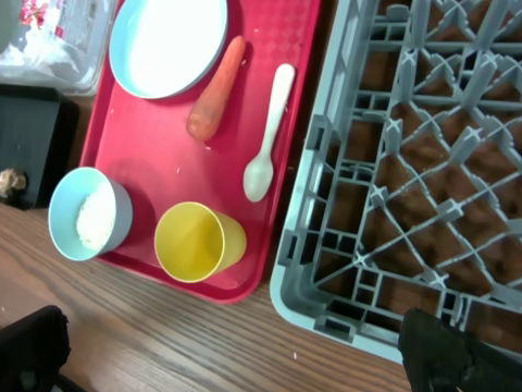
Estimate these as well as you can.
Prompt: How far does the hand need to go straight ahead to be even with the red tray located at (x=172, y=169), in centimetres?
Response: Roughly 35.3 centimetres ahead of the tips.

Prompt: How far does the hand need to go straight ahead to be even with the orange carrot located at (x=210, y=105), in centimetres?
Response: Roughly 33.8 centimetres ahead of the tips.

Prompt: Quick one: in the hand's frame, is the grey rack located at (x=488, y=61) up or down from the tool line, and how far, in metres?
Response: Go 0.055 metres up.

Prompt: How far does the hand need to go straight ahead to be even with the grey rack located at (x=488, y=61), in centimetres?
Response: Roughly 18.8 centimetres ahead of the tips.

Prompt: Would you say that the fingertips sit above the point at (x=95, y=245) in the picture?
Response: No.

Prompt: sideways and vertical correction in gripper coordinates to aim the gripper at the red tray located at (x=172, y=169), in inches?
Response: The gripper should go 3.1 inches to the left and 3.4 inches down.

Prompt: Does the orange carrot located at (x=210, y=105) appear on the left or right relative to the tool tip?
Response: Hmm, left.

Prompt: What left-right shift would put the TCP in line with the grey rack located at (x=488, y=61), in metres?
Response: Approximately 0.177 metres to the right.

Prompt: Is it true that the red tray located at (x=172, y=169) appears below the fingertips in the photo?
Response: No.

